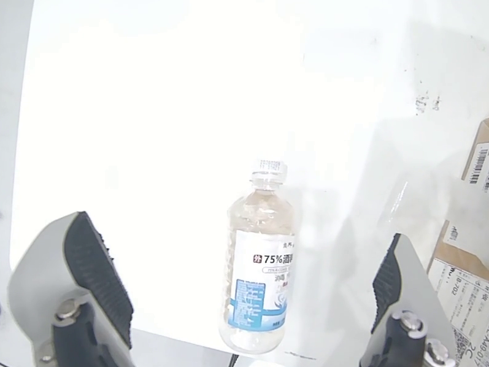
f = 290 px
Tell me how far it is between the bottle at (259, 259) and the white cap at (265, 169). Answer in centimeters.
8.0 cm

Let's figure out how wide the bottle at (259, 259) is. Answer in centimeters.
6.0 cm or so.

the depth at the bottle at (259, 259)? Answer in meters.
Somewhere near 0.255 m.

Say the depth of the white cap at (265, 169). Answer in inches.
Close to 10.3 in.

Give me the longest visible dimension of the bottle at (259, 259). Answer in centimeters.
Best guess, 18.0 cm.

